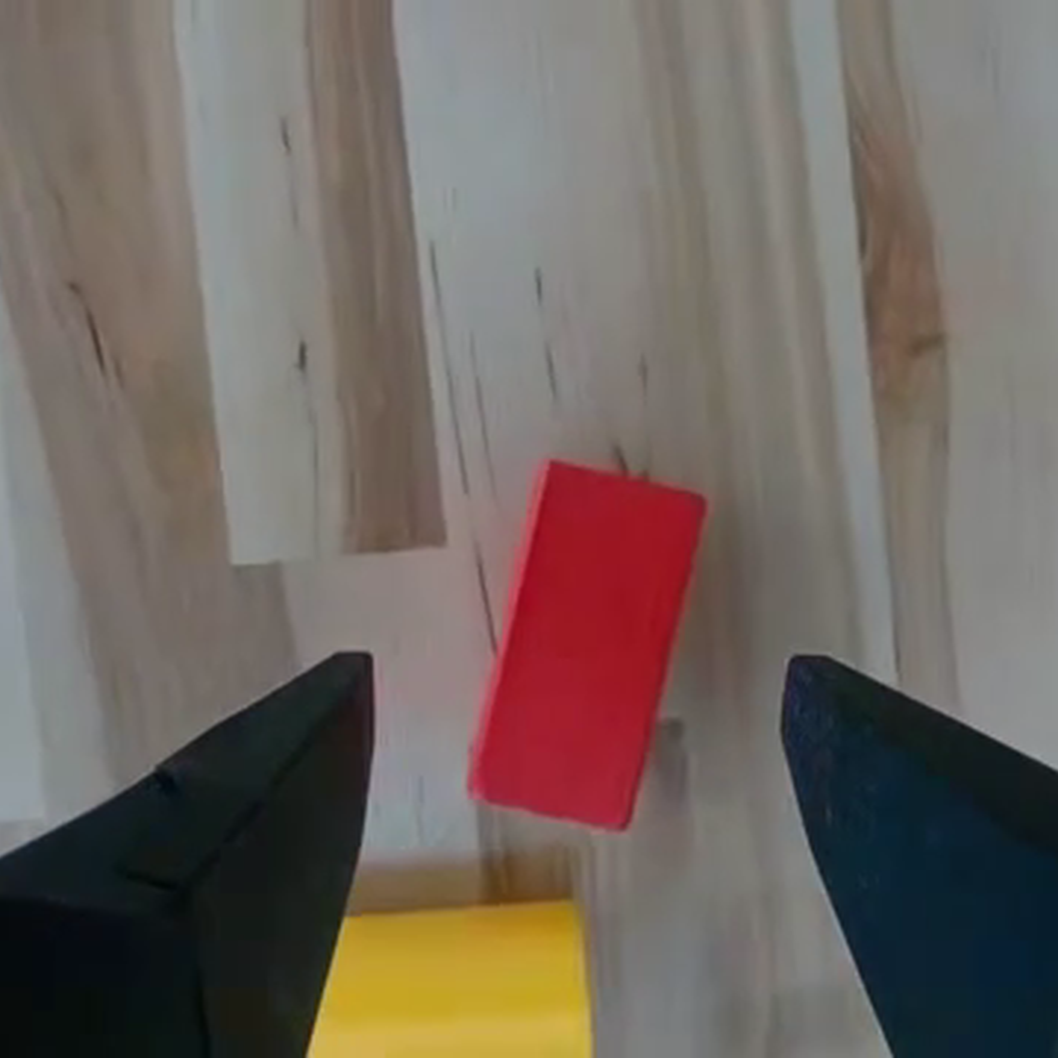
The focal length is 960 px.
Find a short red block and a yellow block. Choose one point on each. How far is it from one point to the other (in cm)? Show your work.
Short red block: at (589, 639), depth: about 16.5 cm
Yellow block: at (451, 985), depth: about 17.4 cm
Difference across the image: about 6.9 cm
Depth difference = 17.4 - 16.5 = 0.9 cm
Distance = sqrt(difference across the image^2 + depth difference^2) = sqrt(6.9^2 + 0.9^2) = 7.0 cm
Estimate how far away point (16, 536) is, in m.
0.20
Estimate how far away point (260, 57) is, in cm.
19.2
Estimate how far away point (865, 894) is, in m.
0.09
